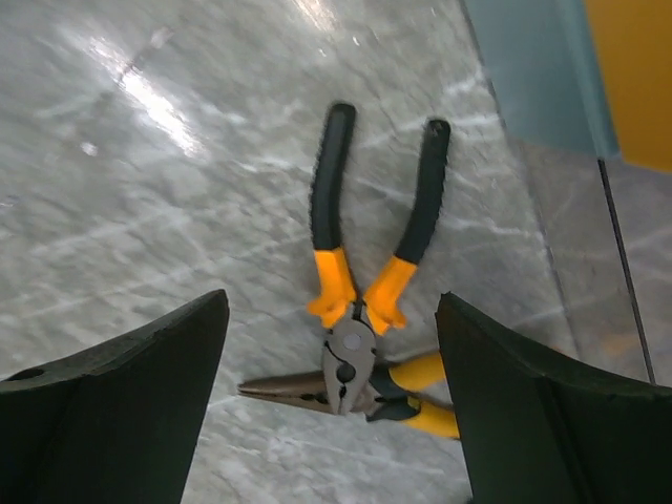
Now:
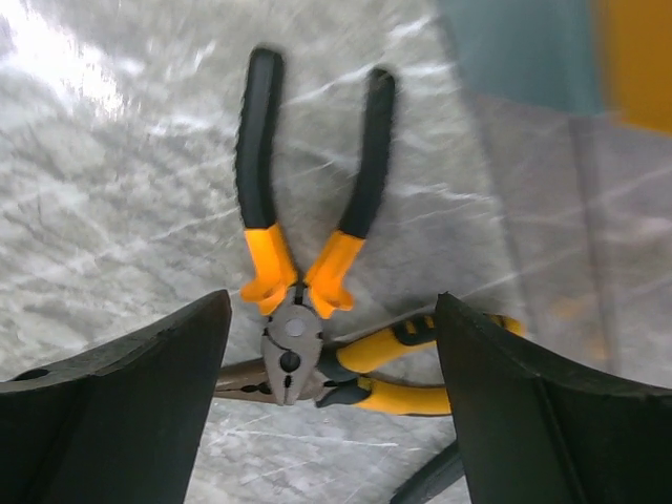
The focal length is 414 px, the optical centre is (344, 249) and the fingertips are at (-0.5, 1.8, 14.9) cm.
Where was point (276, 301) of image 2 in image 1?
[337, 315]
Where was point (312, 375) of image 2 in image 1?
[365, 388]
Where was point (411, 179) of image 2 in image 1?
[462, 213]
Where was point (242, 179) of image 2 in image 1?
[315, 208]
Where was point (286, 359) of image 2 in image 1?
[342, 370]
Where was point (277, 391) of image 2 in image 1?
[333, 400]
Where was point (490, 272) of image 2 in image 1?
[537, 304]
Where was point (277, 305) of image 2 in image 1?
[338, 319]
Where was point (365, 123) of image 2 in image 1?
[421, 163]
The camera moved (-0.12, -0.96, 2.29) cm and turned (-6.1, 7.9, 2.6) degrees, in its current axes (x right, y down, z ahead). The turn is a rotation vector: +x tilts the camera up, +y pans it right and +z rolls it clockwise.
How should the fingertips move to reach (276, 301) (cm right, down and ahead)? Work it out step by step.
Same point in image 1: (337, 315)
Lens distortion: small
Without the rotation = (337, 315) rotated by (6.1, -7.9, -2.6) degrees = (282, 272)
Parallax in y = 272 - 301 = -29 px
Pixels from centre = 272 - 249 = 23 px
Depth = (focal length * move down - pixels from centre * move ahead) / parallax = (414 * (-0.96) - 23 * 2.29) / (-29) = (-397.44 - 52.67) / (-29) = -450.11 / (-29) = 15.5 cm
Right of the camera = (x - centre x) * depth / focal length = (276 - 344) * 15.5 / 414 = -2.5 cm
Down from the camera = (y - centre y) * depth / focal length = (301 - 249) * 15.5 / 414 = 1.9 cm
From the fingertips = (right, down, depth) - fingertips = (-2.5, 1.9, 15.5) - (-0.5, 1.8, 14.9) = (-2.0, 0.1, 0.6) cm
Would closing now pinch that exact spot? maybe
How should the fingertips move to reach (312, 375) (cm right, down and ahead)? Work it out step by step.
Same point in image 1: (365, 388)
Lens distortion: small
Without the rotation = (365, 388) rotated by (6.1, -7.9, -2.6) degrees = (313, 341)
Parallax in y = 341 - 375 = -34 px
Pixels from centre = 341 - 249 = 92 px
Depth = (focal length * move down - pixels from centre * move ahead) / parallax = (414 * (-0.96) - 92 * 2.29) / (-34) = (-397.44 - 210.68) / (-34) = -608.12 / (-34) = 17.9 cm
Right of the camera = (x - centre x) * depth / focal length = (312 - 344) * 17.9 / 414 = -1.4 cm
Down from the camera = (y - centre y) * depth / focal length = (375 - 249) * 17.9 / 414 = 5.4 cm
From the fingertips = (right, down, depth) - fingertips = (-1.4, 5.4, 17.9) - (-0.5, 1.8, 14.9) = (-0.9, 3.6, 3.0) cm
Would closing now pinch that exact spot? no
